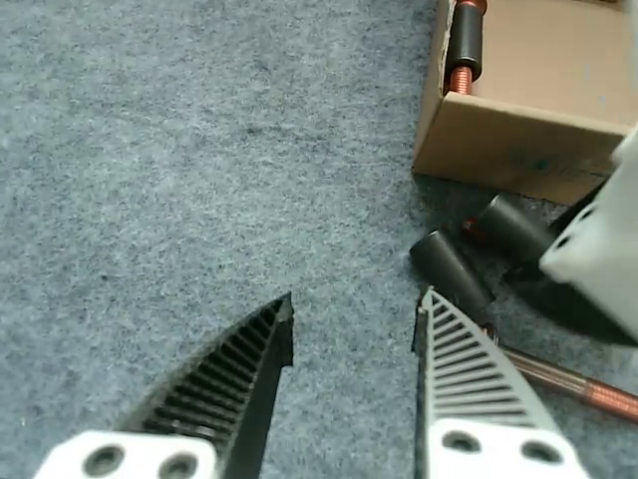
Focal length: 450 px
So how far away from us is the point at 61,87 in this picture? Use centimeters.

about 21.7 centimeters

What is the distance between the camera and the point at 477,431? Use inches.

about 3.2 inches

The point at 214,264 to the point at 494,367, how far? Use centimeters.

about 11.9 centimeters

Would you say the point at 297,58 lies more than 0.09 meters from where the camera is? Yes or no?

yes

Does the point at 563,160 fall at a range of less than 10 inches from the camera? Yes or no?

yes

